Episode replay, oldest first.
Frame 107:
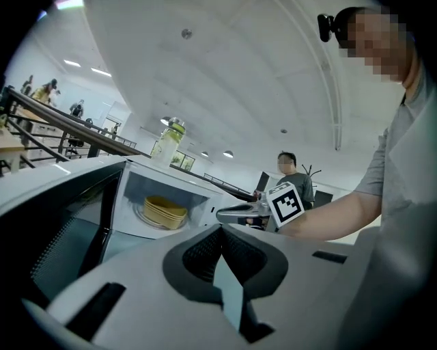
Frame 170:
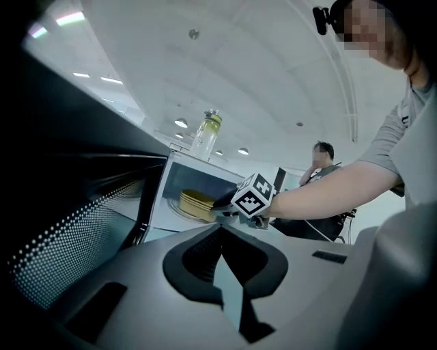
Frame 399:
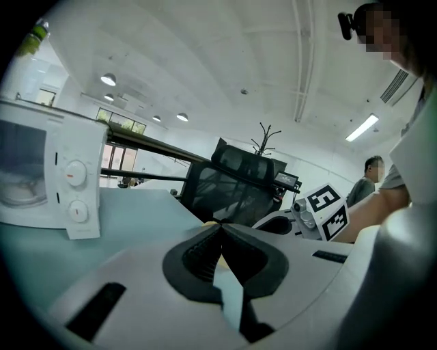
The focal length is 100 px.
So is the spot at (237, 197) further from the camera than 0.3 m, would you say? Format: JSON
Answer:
{"result": true}
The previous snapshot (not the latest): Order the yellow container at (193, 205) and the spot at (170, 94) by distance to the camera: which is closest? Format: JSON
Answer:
{"result": "yellow container at (193, 205)"}
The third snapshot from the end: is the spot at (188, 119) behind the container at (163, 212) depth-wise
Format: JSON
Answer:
{"result": true}
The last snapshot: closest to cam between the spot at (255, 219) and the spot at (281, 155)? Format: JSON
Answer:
{"result": "spot at (255, 219)"}
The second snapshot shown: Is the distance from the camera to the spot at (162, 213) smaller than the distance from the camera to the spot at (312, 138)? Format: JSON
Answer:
{"result": true}
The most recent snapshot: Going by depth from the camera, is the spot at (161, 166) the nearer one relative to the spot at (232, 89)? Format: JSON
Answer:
{"result": false}
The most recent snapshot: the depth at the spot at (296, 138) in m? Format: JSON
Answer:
{"result_m": 3.08}
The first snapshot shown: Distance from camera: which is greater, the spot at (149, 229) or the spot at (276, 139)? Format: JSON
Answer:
{"result": "spot at (276, 139)"}
